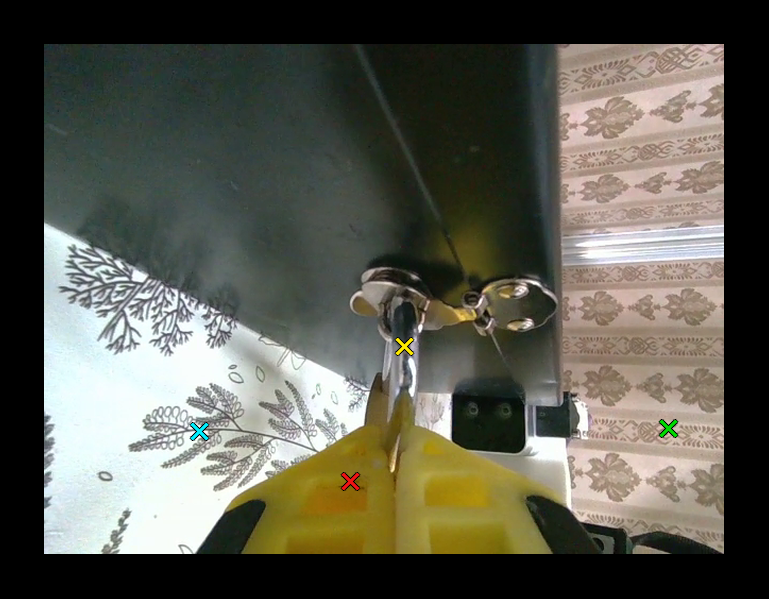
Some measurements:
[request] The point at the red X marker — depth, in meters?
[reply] 0.071 m
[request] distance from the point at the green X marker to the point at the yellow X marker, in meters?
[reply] 0.716 m
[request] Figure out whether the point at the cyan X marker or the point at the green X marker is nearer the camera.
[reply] the point at the cyan X marker
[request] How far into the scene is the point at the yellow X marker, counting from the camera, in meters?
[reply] 0.082 m
